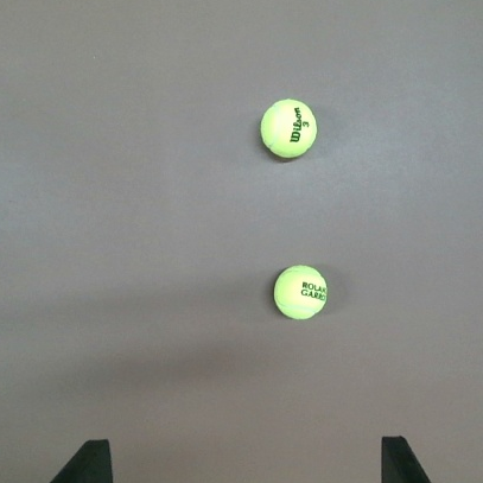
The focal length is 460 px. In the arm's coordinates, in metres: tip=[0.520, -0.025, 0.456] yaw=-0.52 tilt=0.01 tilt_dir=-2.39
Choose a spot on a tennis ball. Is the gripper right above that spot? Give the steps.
Tennis ball: at (288, 122)
Spot straight below the gripper: (266, 279)
Gap right in the picture: about 0.030 m
Gap up in the picture: about 0.193 m
Picture right, in the arm's axes = (cos(yaw), sin(yaw)) = (cos(-0.52), sin(-0.52)) = (0.868, -0.497)
Picture up, in the arm's axes = (-sin(yaw), cos(yaw)) = (0.497, 0.868)
Move = gap right * picture right + gap up * picture up = 0.030 * (0.868, -0.497) + 0.193 * (0.497, 0.868) = (0.122, 0.153) m
New position = tip + move = (0.520, -0.025) + (0.122, 0.153) = (0.642, 0.128) m
Distance to move = sqrt(0.122^2 + 0.153^2) = 0.196 m
Lined up (within 0.02 m)? 0.196 >= 0.02, so no
